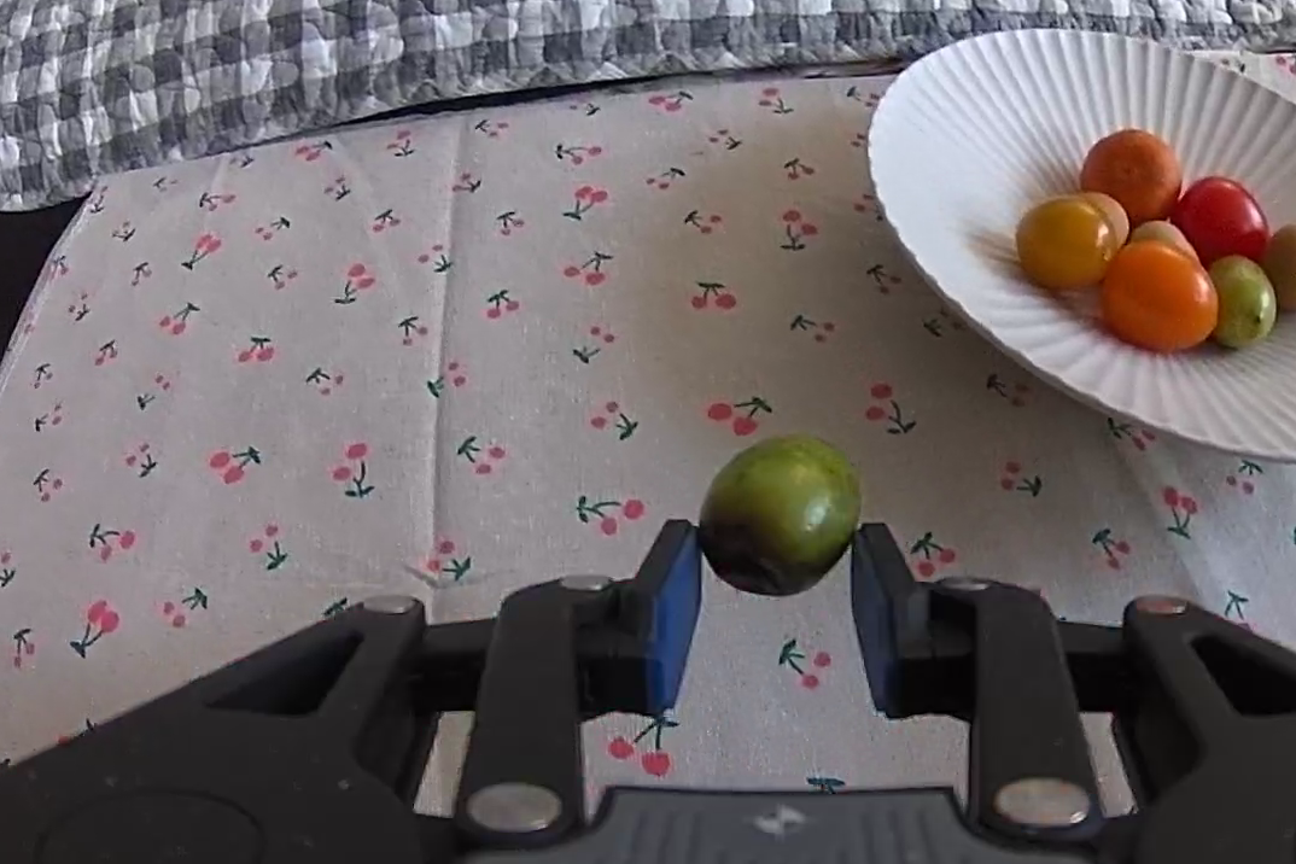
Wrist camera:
Which way, rightward or leftward in the camera's view, must the green fruit at (786, 502) be slid to knock into the red tomato at (1221, 220)?
Rightward.
To decrease the gap between the green fruit at (786, 502) and the red tomato at (1221, 220) by moving only the green fruit at (786, 502), do I sweep it left or right in the image?
Right.
Pushing it away from the image centre, which direction does the white ribbed bowl at (986, 127) go: left or right?
Right.
